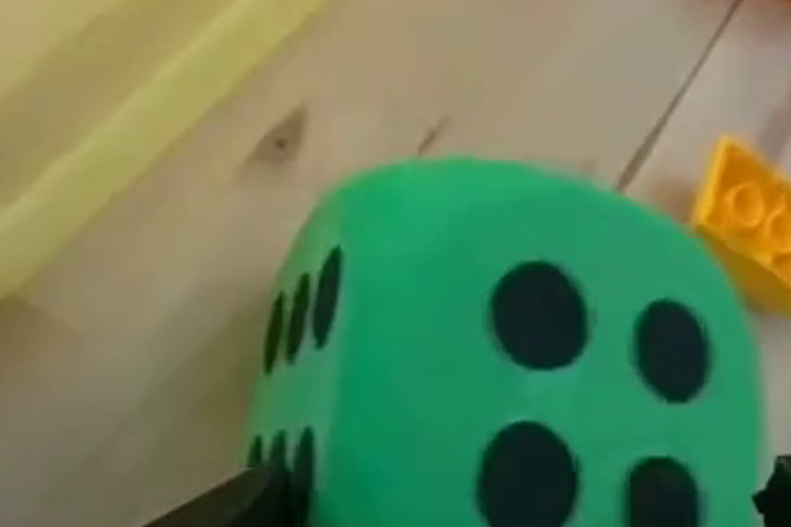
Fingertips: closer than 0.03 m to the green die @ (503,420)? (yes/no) yes
